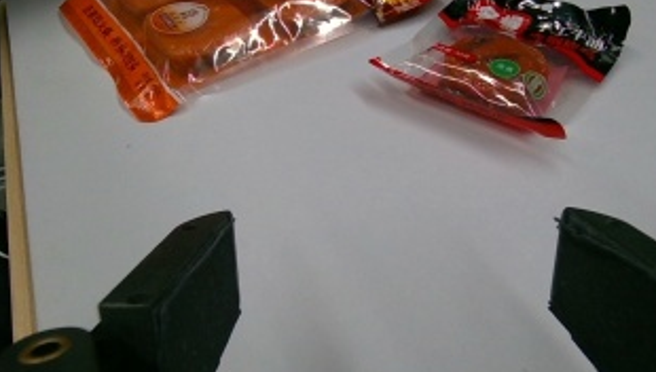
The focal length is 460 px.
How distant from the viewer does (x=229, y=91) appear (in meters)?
0.286

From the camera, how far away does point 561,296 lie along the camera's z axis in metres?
0.096

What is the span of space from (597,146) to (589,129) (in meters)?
0.014

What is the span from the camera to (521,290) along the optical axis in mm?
180

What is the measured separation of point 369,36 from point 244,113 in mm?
113

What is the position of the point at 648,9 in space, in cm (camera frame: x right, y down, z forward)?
(24.6, -13.6, 34.2)

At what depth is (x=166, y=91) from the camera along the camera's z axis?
10.86 inches

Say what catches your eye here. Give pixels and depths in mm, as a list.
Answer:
- small packet (506, 51): 266 mm
- bag (216, 15): 306 mm

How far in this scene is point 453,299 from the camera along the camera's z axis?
0.180 metres

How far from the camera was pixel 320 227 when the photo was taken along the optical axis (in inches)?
8.24

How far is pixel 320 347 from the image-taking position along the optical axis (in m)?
0.169

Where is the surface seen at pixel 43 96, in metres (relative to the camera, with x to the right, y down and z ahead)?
(-0.173, -0.054, 0.291)

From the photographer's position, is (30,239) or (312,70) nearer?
(30,239)

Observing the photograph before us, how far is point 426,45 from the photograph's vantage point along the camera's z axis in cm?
27.7

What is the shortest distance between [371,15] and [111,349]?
1.057 ft

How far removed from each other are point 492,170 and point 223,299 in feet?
0.579

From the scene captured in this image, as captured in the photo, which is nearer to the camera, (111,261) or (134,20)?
(111,261)

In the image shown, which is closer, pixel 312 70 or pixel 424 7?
pixel 312 70
